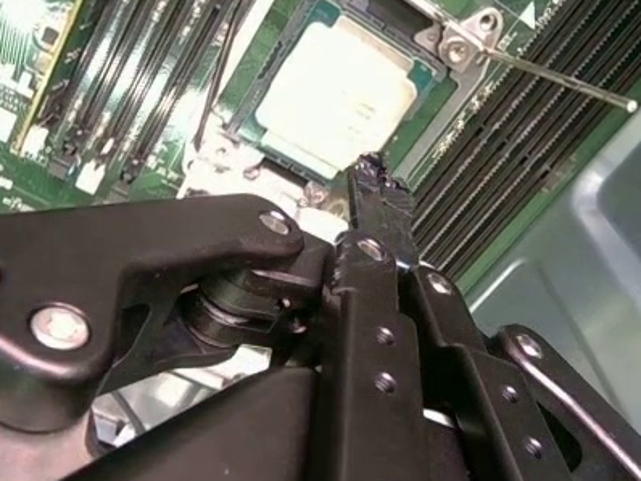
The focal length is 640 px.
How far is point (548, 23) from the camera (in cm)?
20.3
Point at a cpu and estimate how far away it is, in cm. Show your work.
Position in the image: (339, 98)
Opposite edges: (302, 152), (378, 38)
Size in pixels = √((378 - 302)² + (152 - 38)²) = 137 px
True size ≈ 4.4 cm
Depth = focal length × true size / size in pixels = 640 × 4.4 / 137 = 20.6 cm
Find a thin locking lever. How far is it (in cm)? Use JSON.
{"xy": [556, 78], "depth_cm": 16.4}
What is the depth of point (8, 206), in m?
0.234
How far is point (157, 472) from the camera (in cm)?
6.3
